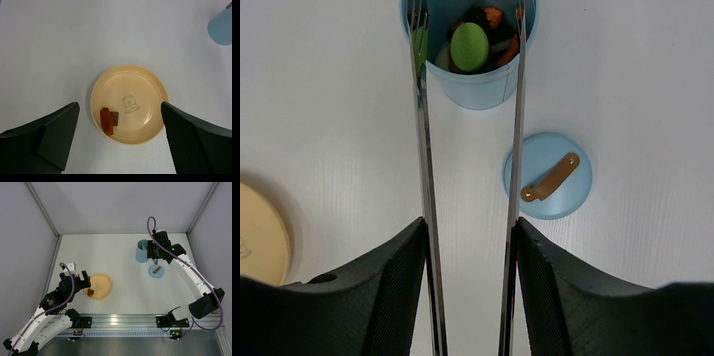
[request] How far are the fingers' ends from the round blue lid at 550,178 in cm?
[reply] 21.3 cm
